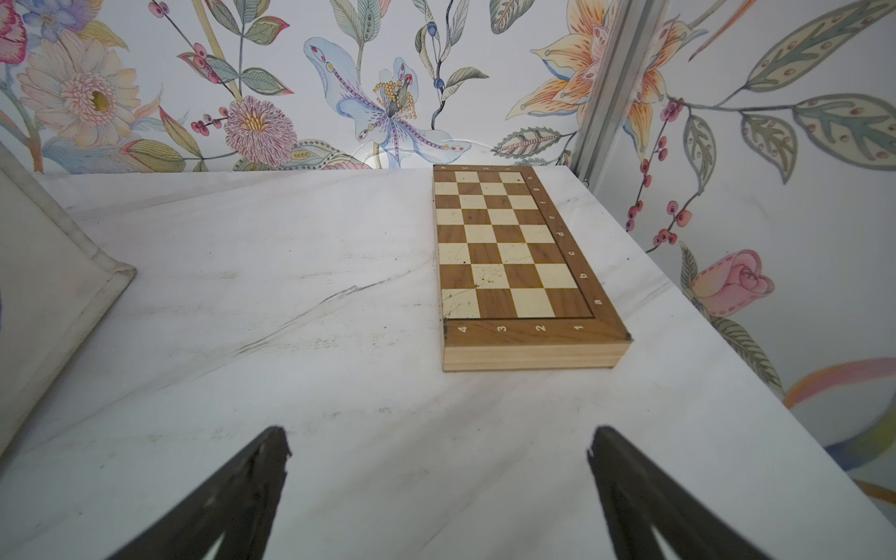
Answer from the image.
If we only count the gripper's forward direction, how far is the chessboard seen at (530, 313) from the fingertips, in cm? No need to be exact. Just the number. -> 12
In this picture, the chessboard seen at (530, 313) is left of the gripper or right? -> right
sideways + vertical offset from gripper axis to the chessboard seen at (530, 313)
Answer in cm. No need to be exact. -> right: 6, down: 3
